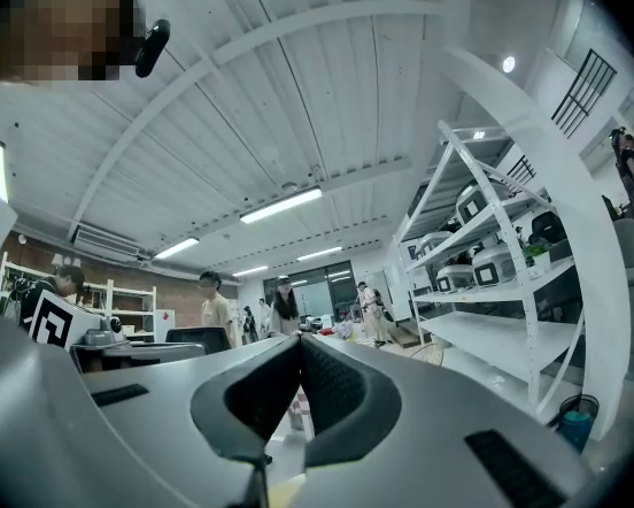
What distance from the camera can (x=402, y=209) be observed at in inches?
134.47

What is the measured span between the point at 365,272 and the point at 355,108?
4312 millimetres

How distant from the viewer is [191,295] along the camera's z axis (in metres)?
4.350

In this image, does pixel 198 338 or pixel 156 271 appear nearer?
pixel 198 338

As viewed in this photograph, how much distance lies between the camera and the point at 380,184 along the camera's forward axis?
2806 mm

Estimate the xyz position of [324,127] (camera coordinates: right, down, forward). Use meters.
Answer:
(0.100, -1.366, 1.627)

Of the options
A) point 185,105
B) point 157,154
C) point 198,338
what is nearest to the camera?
point 198,338

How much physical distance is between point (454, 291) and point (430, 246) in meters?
0.568

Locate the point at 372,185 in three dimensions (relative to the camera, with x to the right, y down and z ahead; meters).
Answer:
(0.962, -1.161, 2.807)

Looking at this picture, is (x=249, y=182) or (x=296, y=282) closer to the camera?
(x=249, y=182)

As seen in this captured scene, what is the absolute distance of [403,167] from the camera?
224.5 cm

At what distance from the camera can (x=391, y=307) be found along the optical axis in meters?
4.800

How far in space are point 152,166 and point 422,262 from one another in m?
3.279

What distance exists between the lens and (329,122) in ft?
5.203

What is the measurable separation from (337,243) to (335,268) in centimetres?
81.7

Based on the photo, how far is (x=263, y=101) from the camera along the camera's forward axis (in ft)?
4.011

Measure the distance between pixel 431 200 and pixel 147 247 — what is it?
5133mm

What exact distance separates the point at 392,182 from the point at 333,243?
2.353 metres

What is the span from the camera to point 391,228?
445.6 cm

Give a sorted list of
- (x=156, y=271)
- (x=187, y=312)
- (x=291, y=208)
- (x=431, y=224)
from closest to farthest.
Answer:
(x=431, y=224), (x=291, y=208), (x=156, y=271), (x=187, y=312)

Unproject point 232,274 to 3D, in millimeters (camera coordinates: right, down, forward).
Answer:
(-2536, 617, 4863)

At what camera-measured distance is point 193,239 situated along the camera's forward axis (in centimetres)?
252.5
